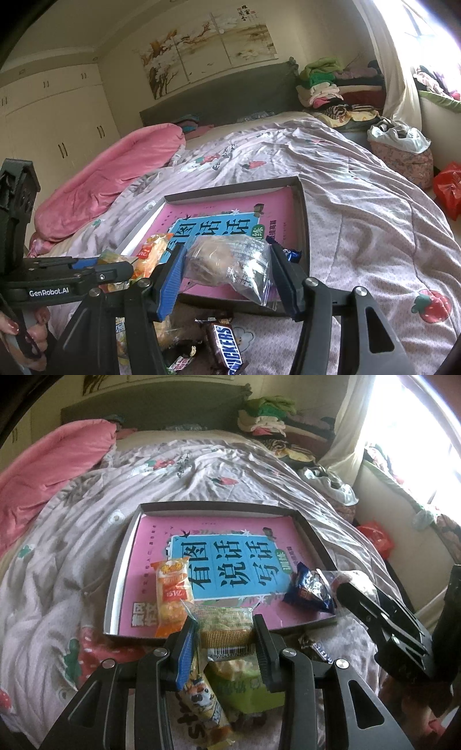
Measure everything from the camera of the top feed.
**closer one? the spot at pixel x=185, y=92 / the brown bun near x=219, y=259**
The brown bun near x=219, y=259, it seems.

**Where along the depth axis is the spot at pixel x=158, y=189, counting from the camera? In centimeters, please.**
Estimated at 50.6 centimeters.

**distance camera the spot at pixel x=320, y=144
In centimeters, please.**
It's roughly 48.7 centimeters from the lens.

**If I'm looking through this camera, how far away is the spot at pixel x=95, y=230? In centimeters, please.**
I'd say 38.9 centimeters.

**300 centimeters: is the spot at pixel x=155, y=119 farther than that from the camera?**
no

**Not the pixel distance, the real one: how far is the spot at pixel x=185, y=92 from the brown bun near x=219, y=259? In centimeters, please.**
That's roughly 240.5 centimeters.

